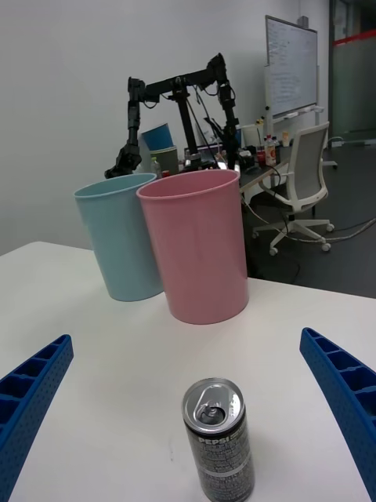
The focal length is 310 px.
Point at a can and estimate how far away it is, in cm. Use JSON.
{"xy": [216, 440], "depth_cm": 23.2}
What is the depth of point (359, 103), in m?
5.83
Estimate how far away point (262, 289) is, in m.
0.58
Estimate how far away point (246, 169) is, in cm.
217.8
